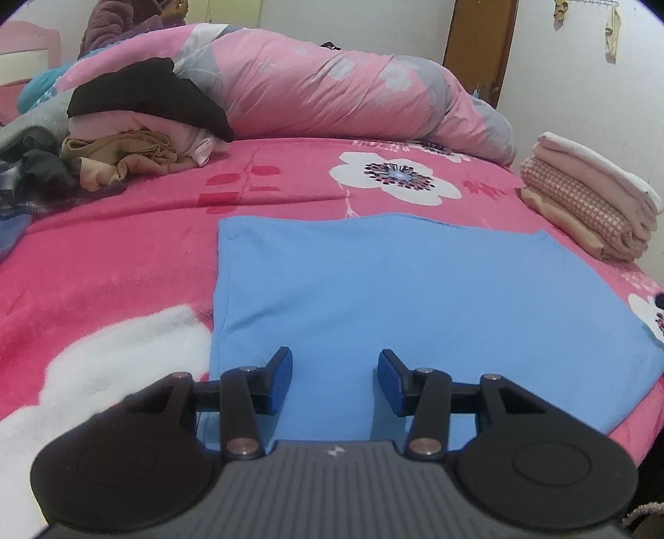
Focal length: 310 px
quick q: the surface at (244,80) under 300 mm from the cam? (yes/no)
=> No.
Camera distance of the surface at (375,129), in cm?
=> Around 68.8 cm.
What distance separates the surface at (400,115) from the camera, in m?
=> Around 0.682 m.
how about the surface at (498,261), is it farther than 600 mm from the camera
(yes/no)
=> No.
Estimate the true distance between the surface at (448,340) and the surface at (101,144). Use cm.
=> Around 47.4 cm.
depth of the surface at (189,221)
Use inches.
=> Around 11.3 in.
